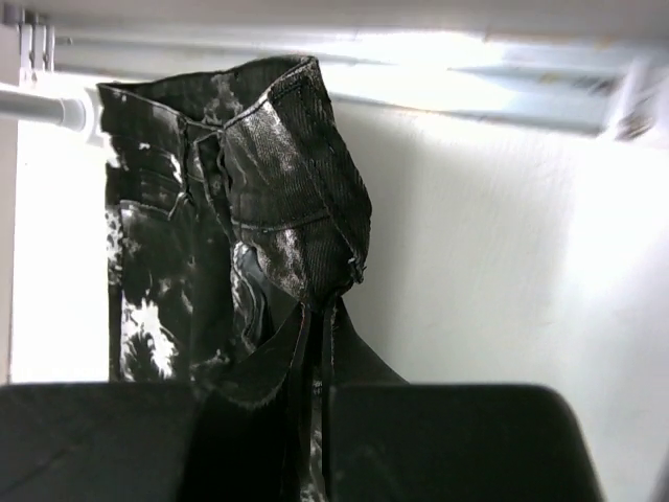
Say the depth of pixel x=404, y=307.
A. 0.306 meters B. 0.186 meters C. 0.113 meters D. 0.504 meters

A. 0.306 meters

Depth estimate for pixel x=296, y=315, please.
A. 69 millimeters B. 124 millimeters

B. 124 millimeters

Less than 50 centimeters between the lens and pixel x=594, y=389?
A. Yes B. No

A. Yes

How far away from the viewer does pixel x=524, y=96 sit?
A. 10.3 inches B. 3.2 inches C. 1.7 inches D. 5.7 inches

A. 10.3 inches

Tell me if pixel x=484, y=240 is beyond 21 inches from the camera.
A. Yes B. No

B. No

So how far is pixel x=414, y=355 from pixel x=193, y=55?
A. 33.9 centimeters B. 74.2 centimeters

A. 33.9 centimeters

